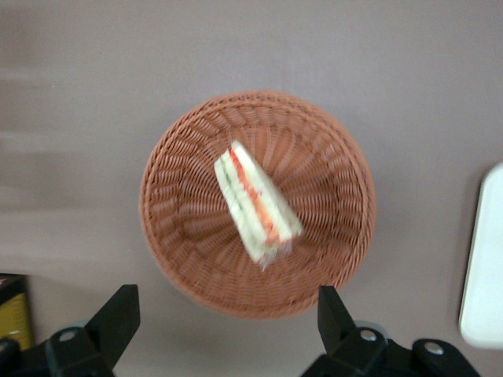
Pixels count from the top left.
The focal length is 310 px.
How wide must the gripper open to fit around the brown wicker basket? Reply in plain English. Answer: 289 mm or so.
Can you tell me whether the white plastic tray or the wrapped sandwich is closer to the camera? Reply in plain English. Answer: The wrapped sandwich, by the look of it.
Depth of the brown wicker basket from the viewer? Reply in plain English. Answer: 401 mm or so.
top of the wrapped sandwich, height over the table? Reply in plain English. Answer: It reaches 129 mm.
